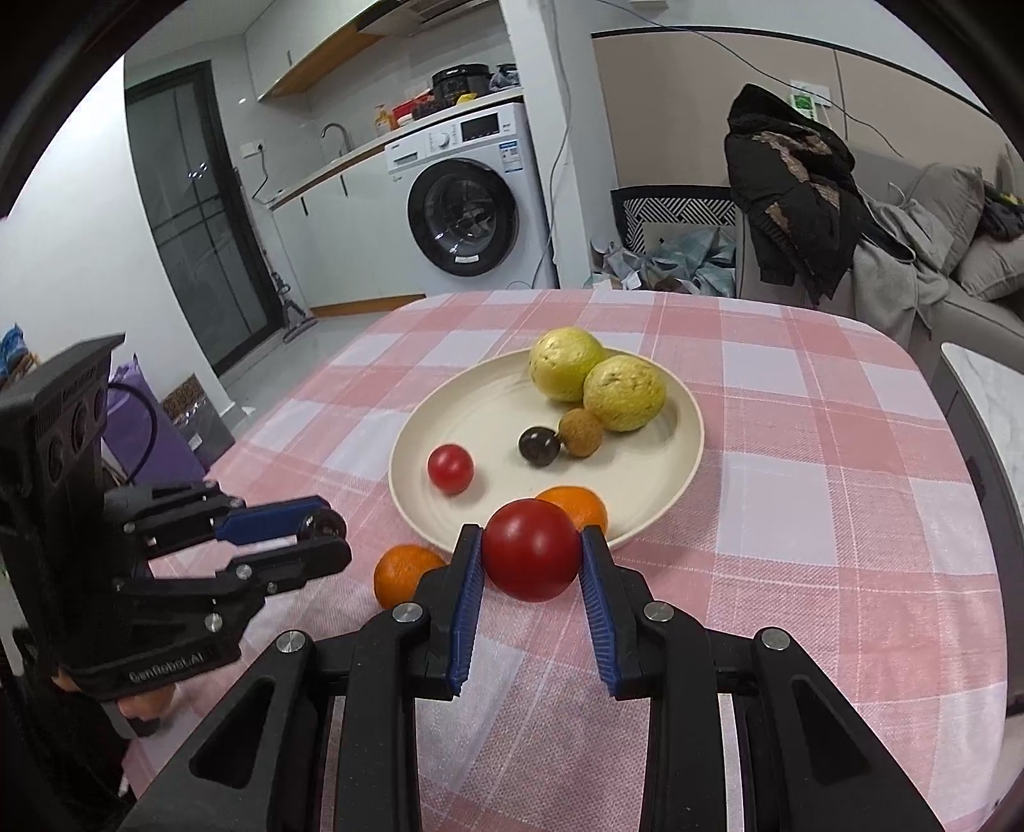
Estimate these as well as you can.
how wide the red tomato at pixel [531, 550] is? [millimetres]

Approximately 29 millimetres

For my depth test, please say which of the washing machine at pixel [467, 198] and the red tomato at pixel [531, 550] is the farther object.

The washing machine

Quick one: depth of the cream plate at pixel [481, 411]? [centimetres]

Approximately 30.2 centimetres

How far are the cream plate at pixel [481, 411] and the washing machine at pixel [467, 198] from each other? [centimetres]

Approximately 155.4 centimetres

